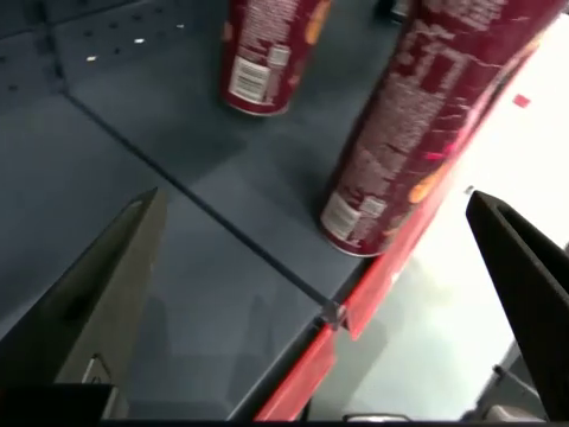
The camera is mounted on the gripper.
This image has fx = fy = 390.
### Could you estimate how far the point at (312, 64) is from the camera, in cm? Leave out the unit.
43.6

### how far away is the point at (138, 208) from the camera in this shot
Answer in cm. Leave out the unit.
11.0

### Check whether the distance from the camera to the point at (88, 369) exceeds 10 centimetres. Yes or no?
No

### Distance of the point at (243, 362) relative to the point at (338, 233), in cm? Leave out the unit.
11.1

